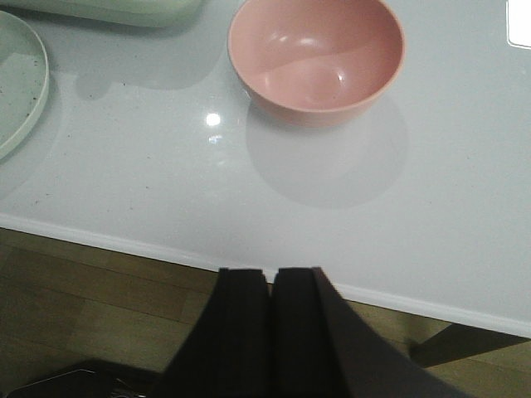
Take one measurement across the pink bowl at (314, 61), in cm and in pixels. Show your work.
Actual size: about 13.0 cm
Edge pixels: (232, 63), (401, 63)
Size in pixels = 401 - 232 = 169 px
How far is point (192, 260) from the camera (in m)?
0.307
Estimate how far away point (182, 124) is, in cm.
35.5
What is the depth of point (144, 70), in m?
0.376
